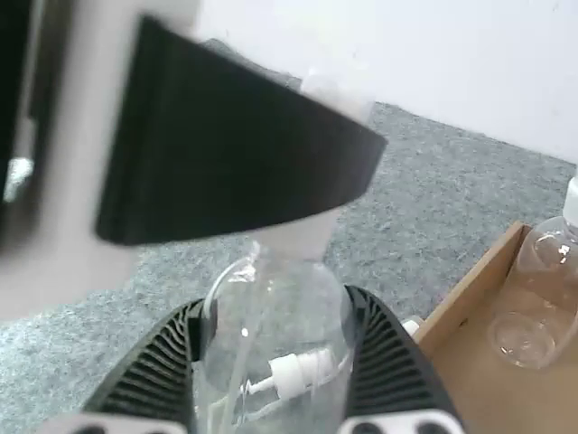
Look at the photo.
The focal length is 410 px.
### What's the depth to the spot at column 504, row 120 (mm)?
Looks like 503 millimetres.

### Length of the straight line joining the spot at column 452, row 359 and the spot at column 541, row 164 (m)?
It comes to 0.301 metres.

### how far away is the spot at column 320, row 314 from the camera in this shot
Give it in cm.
That's 12.1 centimetres.

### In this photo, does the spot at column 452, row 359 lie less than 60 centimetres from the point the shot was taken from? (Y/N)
Y

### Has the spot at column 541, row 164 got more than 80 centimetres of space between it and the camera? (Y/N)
N

